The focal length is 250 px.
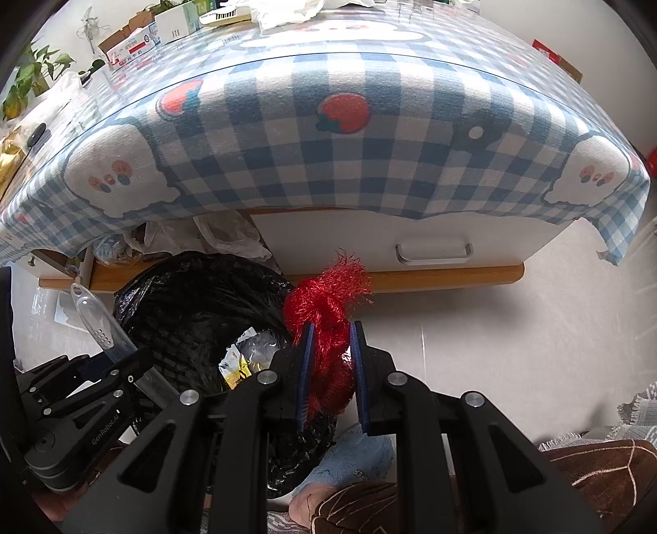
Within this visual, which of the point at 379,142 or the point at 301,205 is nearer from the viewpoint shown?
the point at 379,142

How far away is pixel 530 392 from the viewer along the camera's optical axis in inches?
16.51

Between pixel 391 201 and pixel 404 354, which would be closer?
pixel 391 201

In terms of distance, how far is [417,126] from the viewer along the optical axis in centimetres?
9.8

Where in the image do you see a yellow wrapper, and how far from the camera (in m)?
(237, 357), 0.387 m

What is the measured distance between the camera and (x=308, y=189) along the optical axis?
0.469 feet

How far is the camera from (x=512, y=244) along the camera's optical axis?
0.294 m

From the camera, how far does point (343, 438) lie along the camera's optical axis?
389 mm

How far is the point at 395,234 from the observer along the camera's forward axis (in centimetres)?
26.8

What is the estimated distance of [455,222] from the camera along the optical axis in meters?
0.251

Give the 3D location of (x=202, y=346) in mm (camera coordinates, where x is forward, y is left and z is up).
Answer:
(392, 236, -140)

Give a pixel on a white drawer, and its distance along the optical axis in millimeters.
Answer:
[430,249], 291 millimeters

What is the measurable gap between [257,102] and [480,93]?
99 millimetres

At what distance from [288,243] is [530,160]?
23.8 cm

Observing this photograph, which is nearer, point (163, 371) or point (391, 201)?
point (391, 201)

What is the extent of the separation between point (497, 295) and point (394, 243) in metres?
0.404

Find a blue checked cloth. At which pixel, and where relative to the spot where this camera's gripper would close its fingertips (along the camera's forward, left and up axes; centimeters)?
(369, 144), offset (-1.9, -1.5, 9.5)

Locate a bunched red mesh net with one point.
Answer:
(323, 315)

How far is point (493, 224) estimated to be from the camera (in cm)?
25.0

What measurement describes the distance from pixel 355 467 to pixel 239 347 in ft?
0.988

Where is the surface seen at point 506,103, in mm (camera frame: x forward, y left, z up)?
(81, -82, 78)
